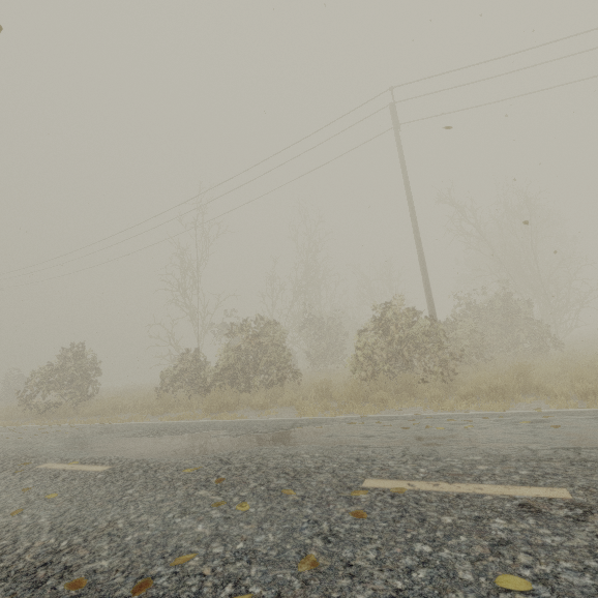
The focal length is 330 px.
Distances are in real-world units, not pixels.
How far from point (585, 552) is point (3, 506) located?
4996 mm

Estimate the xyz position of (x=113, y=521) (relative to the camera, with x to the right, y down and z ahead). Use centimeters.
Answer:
(-159, 191, 281)

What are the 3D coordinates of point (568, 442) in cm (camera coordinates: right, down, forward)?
(282, 151, 360)

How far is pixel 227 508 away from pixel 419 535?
156 centimetres

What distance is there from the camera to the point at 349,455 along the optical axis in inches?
153

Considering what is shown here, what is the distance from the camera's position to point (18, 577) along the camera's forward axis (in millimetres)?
2173

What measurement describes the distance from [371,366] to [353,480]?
7.21 m

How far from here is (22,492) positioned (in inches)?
150

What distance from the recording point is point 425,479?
298 cm

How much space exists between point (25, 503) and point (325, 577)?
3514 millimetres

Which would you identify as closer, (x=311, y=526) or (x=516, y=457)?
(x=311, y=526)

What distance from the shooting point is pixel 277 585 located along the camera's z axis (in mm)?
1840

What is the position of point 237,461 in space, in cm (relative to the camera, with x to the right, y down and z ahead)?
(-77, 201, 410)

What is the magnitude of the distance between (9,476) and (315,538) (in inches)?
191

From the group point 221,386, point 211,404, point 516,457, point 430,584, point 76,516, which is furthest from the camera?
point 221,386

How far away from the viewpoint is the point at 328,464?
3671 millimetres

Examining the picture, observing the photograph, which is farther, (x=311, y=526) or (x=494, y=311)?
(x=494, y=311)

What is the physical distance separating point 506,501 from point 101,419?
1175cm

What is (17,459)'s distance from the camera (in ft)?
18.1

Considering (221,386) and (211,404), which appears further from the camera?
(221,386)

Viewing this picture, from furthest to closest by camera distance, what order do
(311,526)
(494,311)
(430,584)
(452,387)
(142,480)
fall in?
(494,311) → (452,387) → (142,480) → (311,526) → (430,584)

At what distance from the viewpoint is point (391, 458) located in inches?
143

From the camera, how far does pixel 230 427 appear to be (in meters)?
6.61
